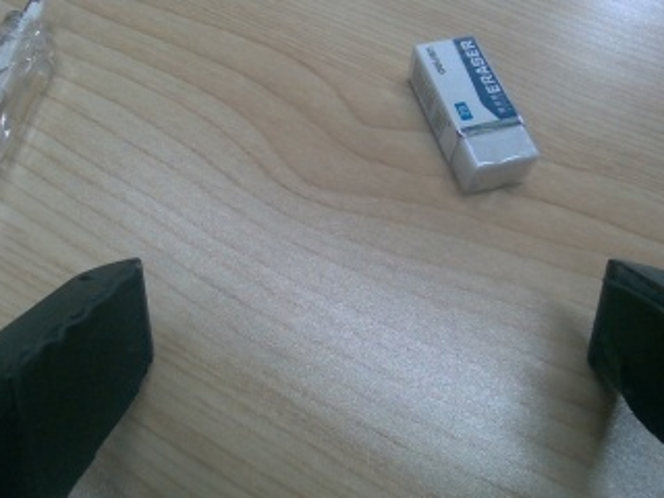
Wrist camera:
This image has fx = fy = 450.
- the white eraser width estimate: 2.0 centimeters.
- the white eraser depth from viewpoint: 11.4 centimeters.
